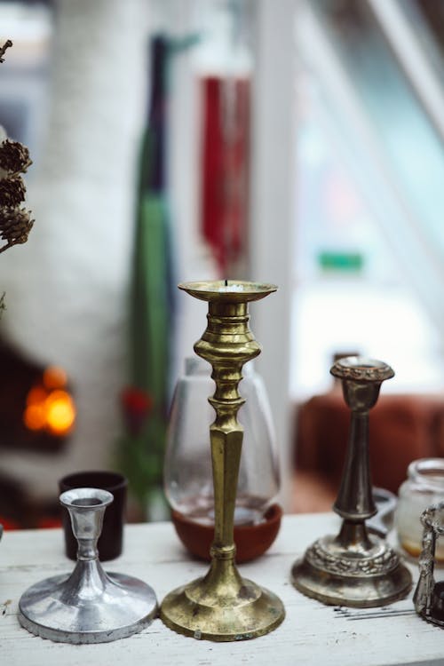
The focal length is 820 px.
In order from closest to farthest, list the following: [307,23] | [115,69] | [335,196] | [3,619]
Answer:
[3,619]
[115,69]
[307,23]
[335,196]

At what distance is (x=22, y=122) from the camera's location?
2254 mm

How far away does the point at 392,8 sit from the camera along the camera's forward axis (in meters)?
2.56

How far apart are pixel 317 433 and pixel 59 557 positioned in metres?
1.64

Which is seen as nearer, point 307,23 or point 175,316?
point 175,316

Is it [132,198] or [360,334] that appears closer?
[132,198]

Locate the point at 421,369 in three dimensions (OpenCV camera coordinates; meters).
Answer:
(1.10, 0.20, 4.48)

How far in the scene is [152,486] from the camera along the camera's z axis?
7.70 ft

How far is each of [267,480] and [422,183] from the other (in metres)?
2.33

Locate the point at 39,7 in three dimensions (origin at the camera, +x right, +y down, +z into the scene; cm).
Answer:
(-50, -89, 223)

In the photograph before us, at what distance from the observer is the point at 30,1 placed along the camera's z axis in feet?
7.29

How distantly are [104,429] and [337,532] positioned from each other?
1.46 metres

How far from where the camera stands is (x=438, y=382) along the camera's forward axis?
406 centimetres

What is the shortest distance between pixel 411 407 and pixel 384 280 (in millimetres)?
3774

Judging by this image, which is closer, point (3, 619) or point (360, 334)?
point (3, 619)

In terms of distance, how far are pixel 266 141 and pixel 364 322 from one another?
11.9 ft

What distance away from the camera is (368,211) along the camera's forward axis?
3.51 meters

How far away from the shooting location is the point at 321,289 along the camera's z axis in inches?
225

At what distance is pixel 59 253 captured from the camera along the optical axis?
2328mm

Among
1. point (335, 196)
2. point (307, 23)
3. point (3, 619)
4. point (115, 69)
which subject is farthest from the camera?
point (335, 196)

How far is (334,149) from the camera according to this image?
368 cm

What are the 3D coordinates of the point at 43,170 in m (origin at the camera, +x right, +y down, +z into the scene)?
(-0.50, -0.45, 2.29)

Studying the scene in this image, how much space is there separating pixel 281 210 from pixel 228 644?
1523 mm
